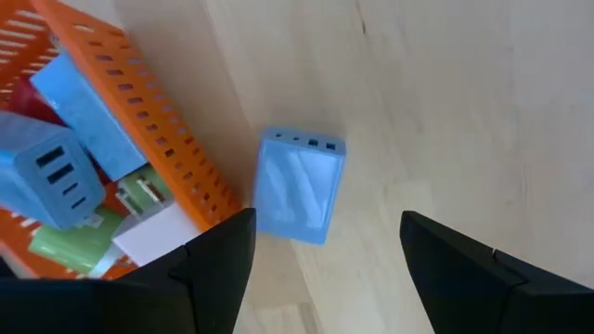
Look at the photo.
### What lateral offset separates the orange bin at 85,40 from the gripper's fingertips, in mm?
left by 98 mm

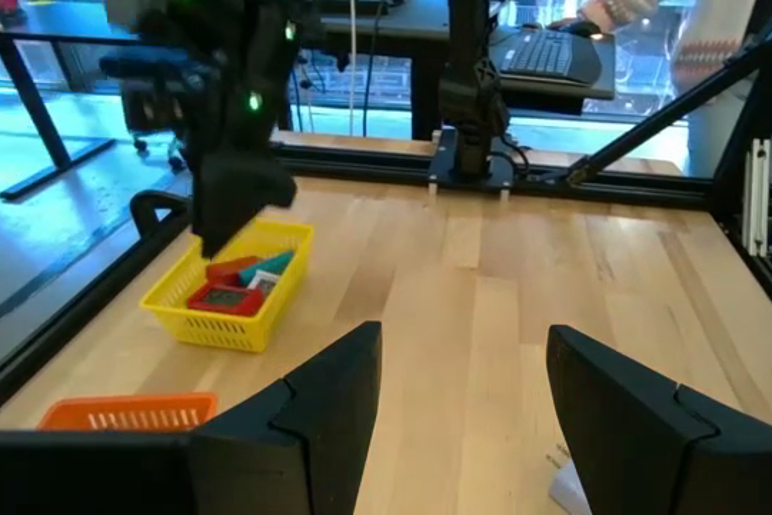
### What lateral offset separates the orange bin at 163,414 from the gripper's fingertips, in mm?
left by 196 mm

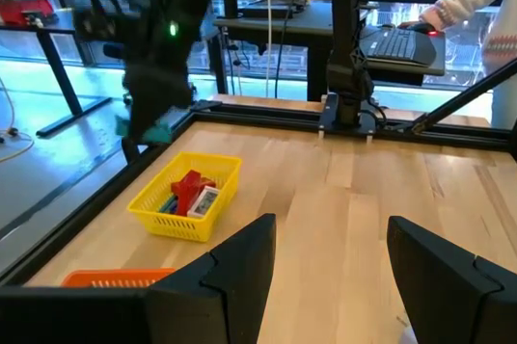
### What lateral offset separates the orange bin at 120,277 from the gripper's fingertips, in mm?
left by 207 mm

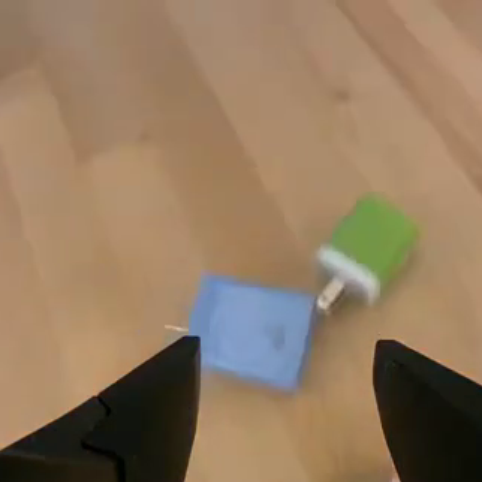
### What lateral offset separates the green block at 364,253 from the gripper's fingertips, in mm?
right by 45 mm

